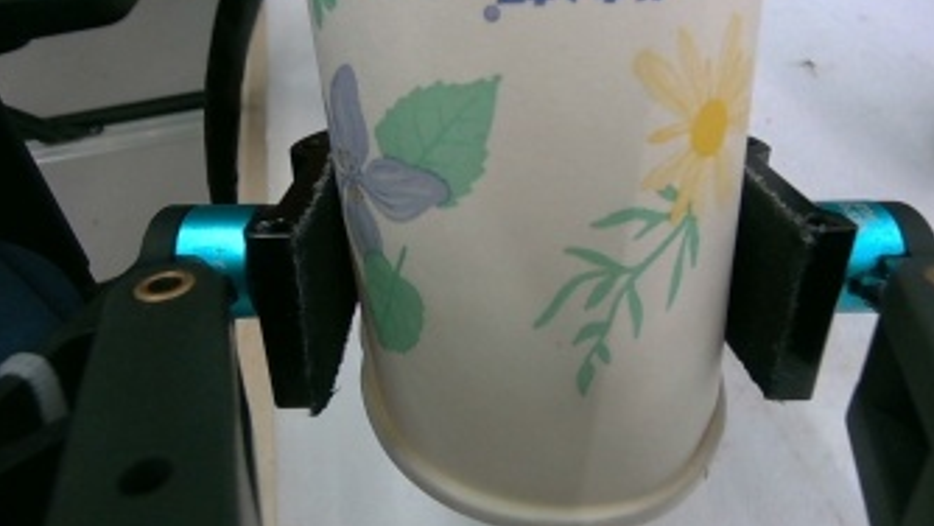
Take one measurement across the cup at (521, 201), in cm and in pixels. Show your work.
Physical span ≈ 5.2 cm
Edges: (345, 201), (736, 201)
Apparent span = 736 - 345 = 391 px
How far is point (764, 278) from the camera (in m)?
0.09
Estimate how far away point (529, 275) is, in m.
0.07
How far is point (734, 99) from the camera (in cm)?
7.3
